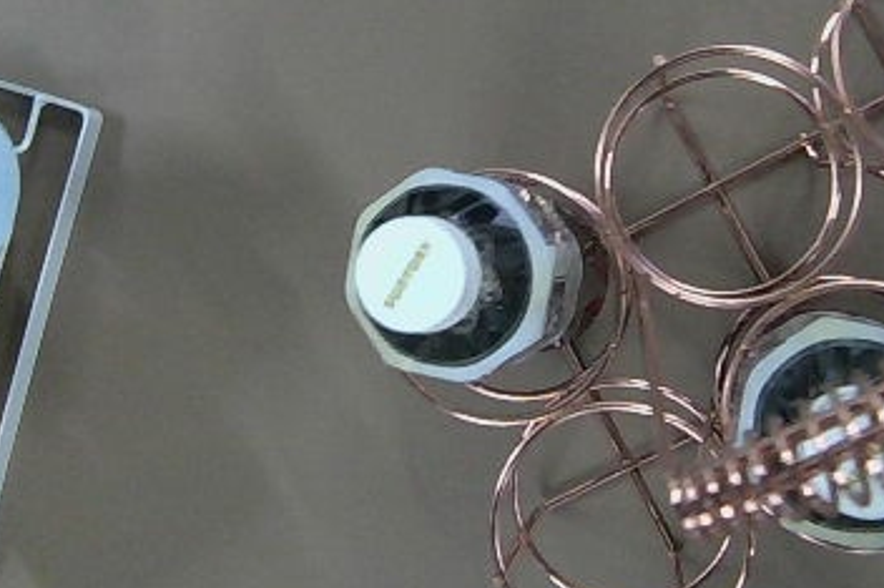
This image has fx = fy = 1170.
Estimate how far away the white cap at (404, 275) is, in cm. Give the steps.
Physical size ≈ 3.8 cm
Opposite edges: (355, 275), (480, 275)
Size in the image = 480 − 355 = 125 px
Distance = focal length × physical size / size in the image = 1170 × 3.8 / 125 = 35.6 cm
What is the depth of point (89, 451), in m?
0.52
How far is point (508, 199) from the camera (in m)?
0.37
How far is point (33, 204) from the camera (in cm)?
52.5
